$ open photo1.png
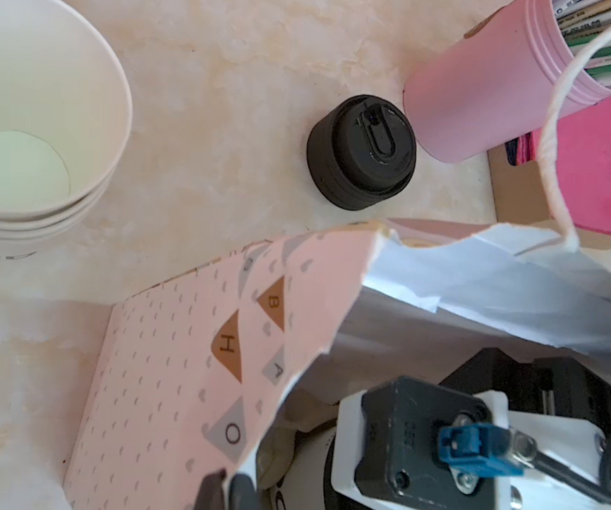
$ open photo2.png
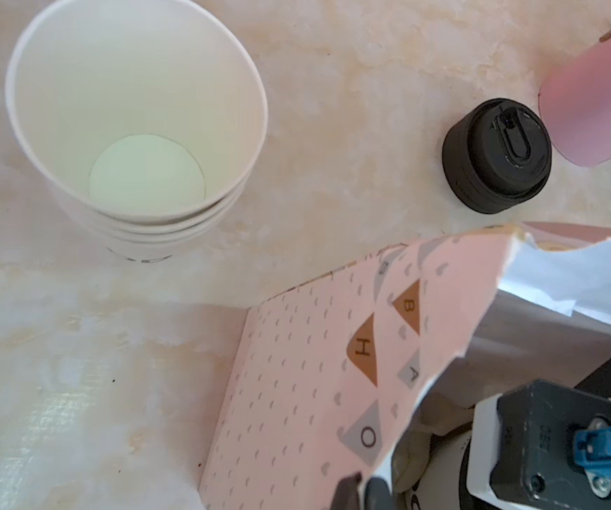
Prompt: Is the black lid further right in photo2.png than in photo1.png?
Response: yes

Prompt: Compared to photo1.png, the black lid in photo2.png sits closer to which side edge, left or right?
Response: right

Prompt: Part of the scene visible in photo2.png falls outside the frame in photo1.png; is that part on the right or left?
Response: left

